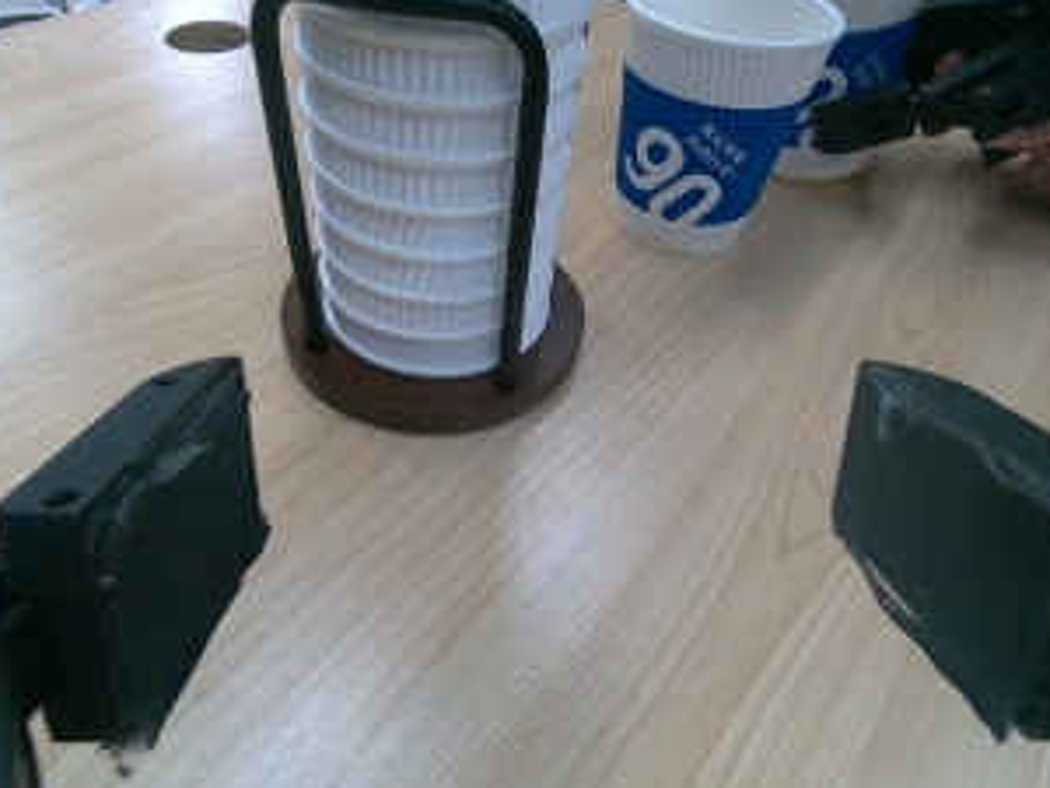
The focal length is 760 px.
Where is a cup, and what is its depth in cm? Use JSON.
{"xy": [726, 50], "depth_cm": 25.4}
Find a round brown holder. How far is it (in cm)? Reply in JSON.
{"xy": [421, 404], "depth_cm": 23.9}
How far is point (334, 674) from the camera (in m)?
0.189
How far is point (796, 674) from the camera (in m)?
0.198
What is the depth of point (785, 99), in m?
0.270
